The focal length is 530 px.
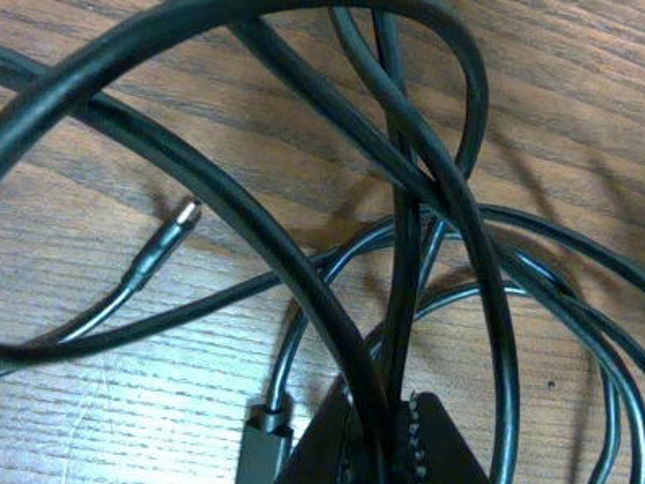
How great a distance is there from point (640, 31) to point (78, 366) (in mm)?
212

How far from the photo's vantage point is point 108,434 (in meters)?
0.170

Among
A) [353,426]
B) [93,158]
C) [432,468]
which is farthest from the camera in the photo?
[93,158]

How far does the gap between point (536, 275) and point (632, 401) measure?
5.4 cm

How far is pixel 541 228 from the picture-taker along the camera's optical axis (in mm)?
167

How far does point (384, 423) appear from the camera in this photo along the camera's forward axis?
0.088 meters

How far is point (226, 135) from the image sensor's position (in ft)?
0.536

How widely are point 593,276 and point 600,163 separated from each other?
1.55 inches

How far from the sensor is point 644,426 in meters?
0.167

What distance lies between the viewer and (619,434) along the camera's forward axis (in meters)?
0.175

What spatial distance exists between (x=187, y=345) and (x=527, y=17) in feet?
0.495

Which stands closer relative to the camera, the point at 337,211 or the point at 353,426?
the point at 353,426

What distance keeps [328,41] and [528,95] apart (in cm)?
6.7

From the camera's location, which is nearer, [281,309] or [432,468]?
[432,468]

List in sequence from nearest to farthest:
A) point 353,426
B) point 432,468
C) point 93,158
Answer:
point 432,468 < point 353,426 < point 93,158

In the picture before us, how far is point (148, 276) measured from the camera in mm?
165

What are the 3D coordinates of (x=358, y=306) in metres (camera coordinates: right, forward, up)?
(0.012, 0.170, -0.021)

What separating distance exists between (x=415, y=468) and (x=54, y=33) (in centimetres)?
15.3

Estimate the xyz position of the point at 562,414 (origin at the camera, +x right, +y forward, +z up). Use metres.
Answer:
(0.085, 0.178, -0.061)

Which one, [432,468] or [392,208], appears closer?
[432,468]

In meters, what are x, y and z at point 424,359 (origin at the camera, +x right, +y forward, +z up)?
(0.034, 0.173, -0.039)

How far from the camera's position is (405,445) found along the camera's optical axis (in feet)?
0.271

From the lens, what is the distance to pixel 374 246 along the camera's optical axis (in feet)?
0.544
